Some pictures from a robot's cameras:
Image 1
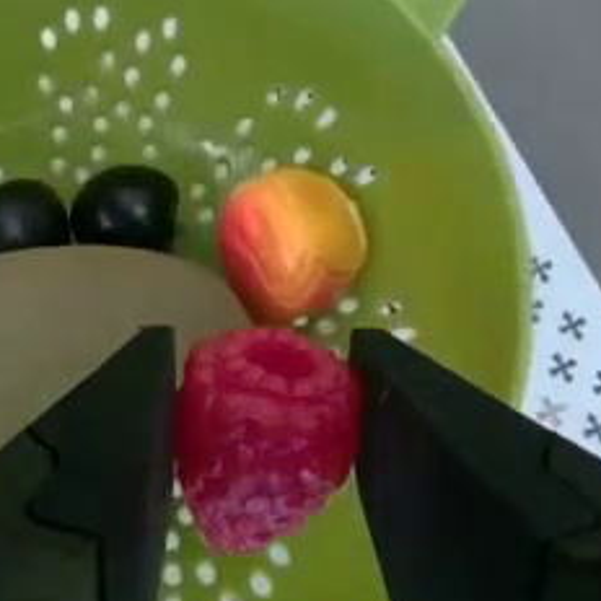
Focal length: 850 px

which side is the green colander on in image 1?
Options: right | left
left

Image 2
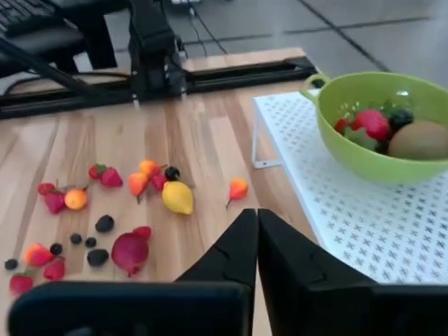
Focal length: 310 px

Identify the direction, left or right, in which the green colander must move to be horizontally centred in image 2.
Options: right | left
left

